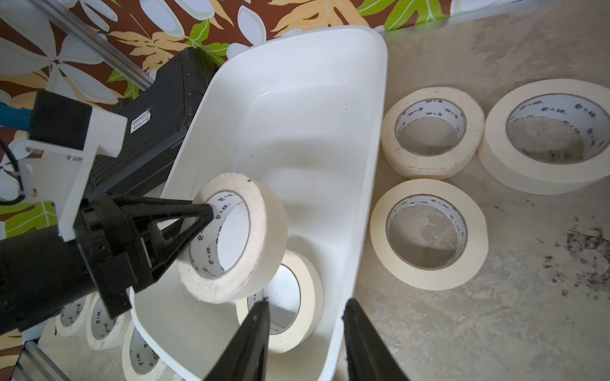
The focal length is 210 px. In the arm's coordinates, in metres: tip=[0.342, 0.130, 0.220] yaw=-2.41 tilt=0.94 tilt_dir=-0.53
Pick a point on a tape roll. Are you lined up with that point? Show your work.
Tape roll: pixel (445, 103)
Spot straight below the gripper: (368, 299)
Offset right in the image ≈ 0.128 m
Offset up in the image ≈ 0.220 m
Image right, in the arm's axes = (cos(yaw), sin(yaw)) = (cos(-2.41), sin(-2.41)) = (-0.744, -0.668)
Image up, in the arm's axes = (-sin(yaw), cos(yaw)) = (0.668, -0.744)
Move = offset right × image right + offset up × image up = 0.128 × (-0.744, -0.668) + 0.220 × (0.668, -0.744) = (0.052, -0.249) m
Target = tip + move = (0.342, 0.130) + (0.052, -0.249) = (0.394, -0.119) m
Distance to move = √(0.052² + (-0.249)²) = 0.254 m
Lined up (within 0.02 m)? 0.254 ≥ 0.02, so no
